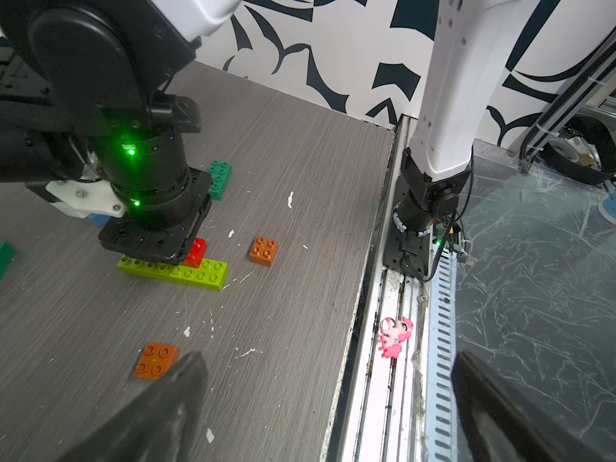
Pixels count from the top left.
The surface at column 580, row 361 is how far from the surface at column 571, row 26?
~53.3 centimetres

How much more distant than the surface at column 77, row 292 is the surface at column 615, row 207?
~16.8 centimetres

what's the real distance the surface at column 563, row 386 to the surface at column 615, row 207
~42.5 centimetres

